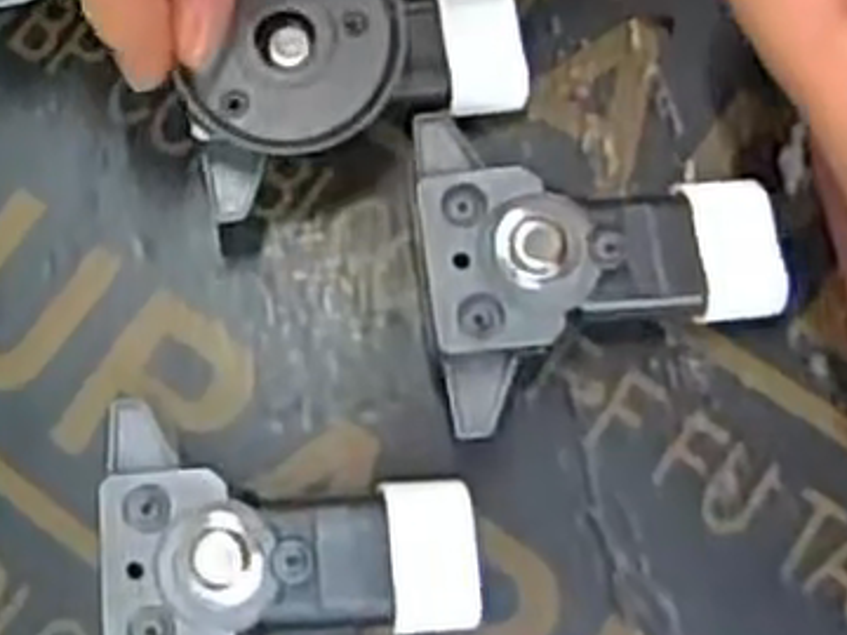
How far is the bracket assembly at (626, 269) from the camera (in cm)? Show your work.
Edge pixels: (421, 278), (791, 278)
Actual span ≈ 6.8 cm
Span in pixels = 791 - 421 = 370 px
Focal length ≈ 1570 px
Depth = focal length × actual span / span in pixels = 1570 × 6.8 / 370 = 28.9 cm
